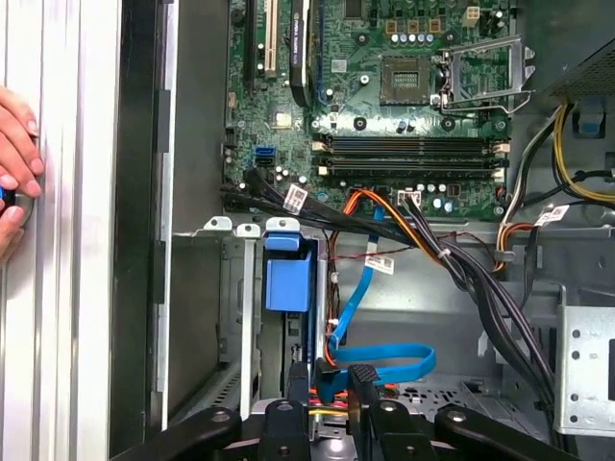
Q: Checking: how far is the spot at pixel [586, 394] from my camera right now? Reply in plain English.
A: The range from the camera to the spot at pixel [586, 394] is 18 cm.
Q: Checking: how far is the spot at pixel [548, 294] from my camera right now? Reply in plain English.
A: The range from the camera to the spot at pixel [548, 294] is 25 cm.
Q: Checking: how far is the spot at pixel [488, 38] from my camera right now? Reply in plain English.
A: The range from the camera to the spot at pixel [488, 38] is 32 cm.
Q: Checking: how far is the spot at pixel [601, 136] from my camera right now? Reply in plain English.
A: The range from the camera to the spot at pixel [601, 136] is 33 cm.
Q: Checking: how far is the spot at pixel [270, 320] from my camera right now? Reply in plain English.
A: The range from the camera to the spot at pixel [270, 320] is 20 cm.
